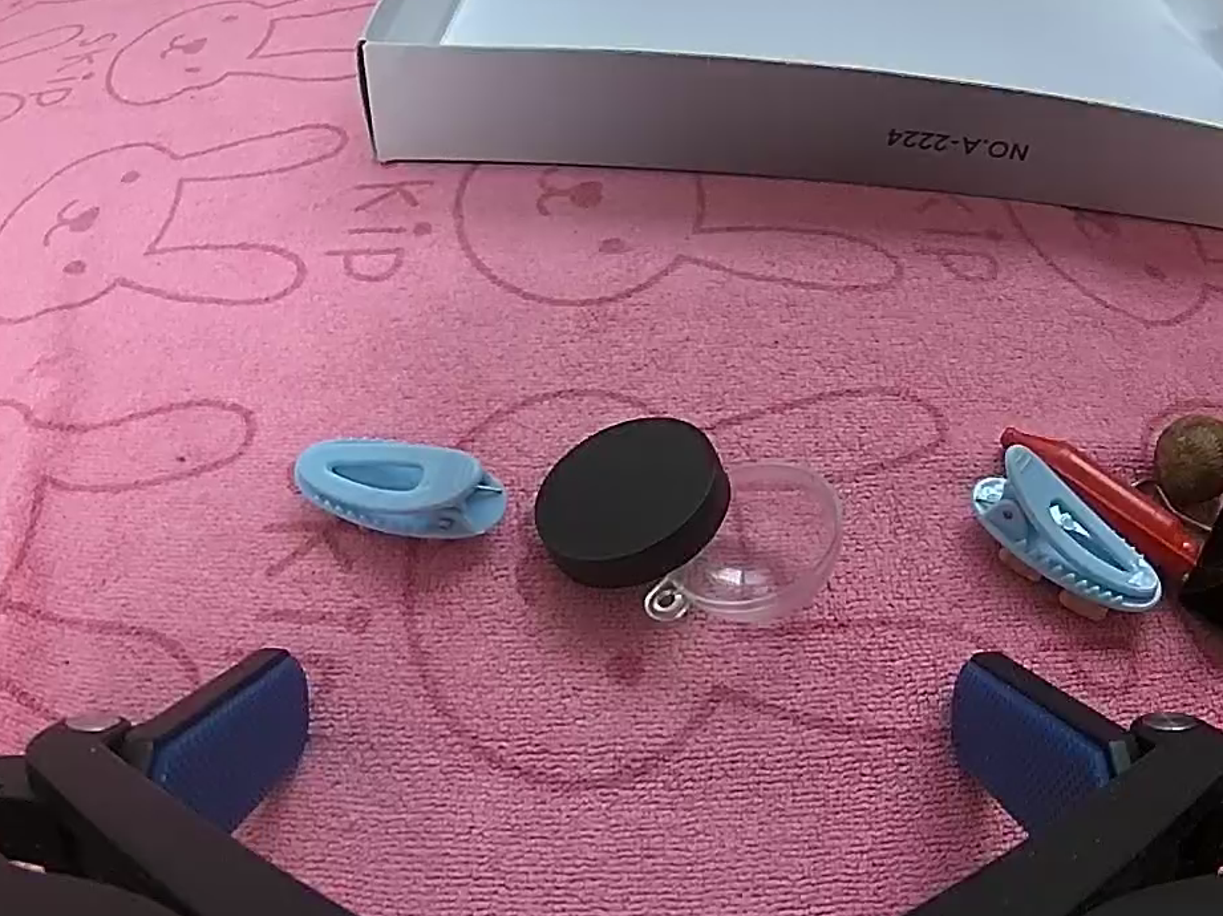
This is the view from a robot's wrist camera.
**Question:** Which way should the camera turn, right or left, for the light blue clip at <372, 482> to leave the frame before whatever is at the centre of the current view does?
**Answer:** right

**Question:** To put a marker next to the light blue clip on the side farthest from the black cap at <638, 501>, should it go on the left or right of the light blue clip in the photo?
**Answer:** left

